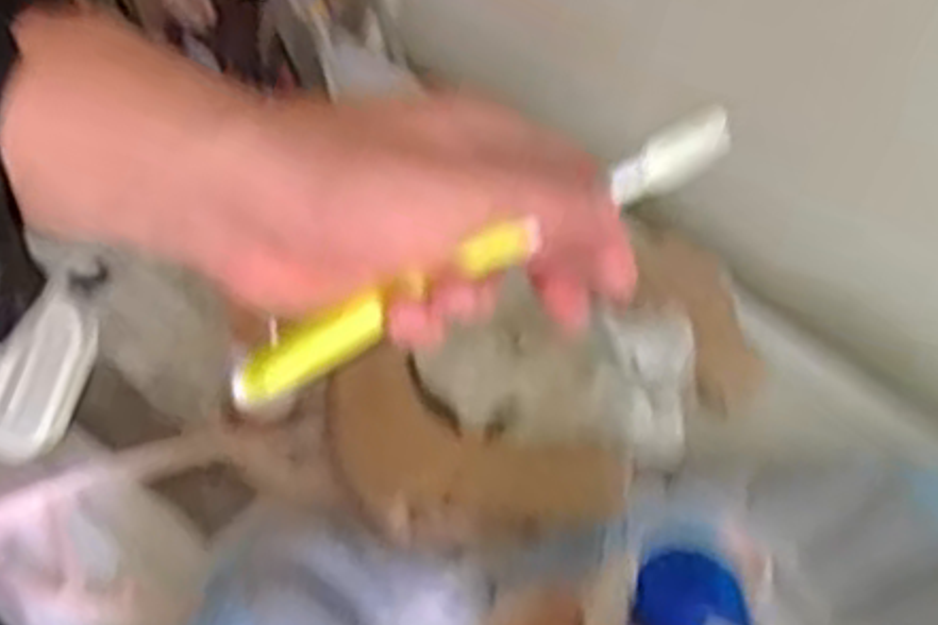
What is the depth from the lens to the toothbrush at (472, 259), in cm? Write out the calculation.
Edge pixels: (230, 393), (727, 125)
Physical size parallel to the image plane ≈ 19.0 cm
Size in pixels = √((727 − 230)² + (393 − 125)²) = 565 px
Focal length ≈ 1400 px
Distance = focal length × physical size / size in pixels = 1400 × 19.0 / 565 = 47.1 cm
